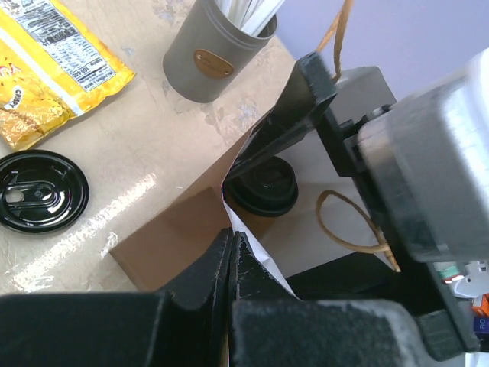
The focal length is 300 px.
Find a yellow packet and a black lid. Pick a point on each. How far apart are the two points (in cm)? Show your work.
Yellow packet: pixel (58, 72), depth: about 34.3 cm
Black lid: pixel (44, 187), depth: about 31.4 cm
Gap in the image plane: about 13.4 cm
Depth gap = 34.3 - 31.4 = 2.9 cm
Total distance = sqrt(gap in the image plane^2 + depth gap^2) = sqrt(13.4^2 + 2.9^2) = 13.7 cm
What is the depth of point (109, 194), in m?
0.362
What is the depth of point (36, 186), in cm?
31.0
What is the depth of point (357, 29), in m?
0.611
